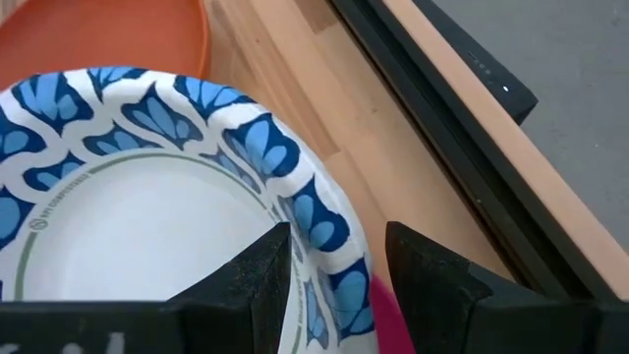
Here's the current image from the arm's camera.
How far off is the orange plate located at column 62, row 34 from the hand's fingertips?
Looks like 26.7cm.

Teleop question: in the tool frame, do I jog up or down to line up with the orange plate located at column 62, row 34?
Move the gripper up.

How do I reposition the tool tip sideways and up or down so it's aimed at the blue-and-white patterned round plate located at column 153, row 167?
Translate 8.0cm left and 1.1cm up.

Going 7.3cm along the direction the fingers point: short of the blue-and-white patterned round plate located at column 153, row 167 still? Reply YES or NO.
NO

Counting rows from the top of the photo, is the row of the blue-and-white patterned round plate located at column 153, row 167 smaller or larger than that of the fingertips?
The row number is smaller for the blue-and-white patterned round plate located at column 153, row 167.

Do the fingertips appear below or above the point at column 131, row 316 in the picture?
In the picture, the fingertips are above the point at column 131, row 316.

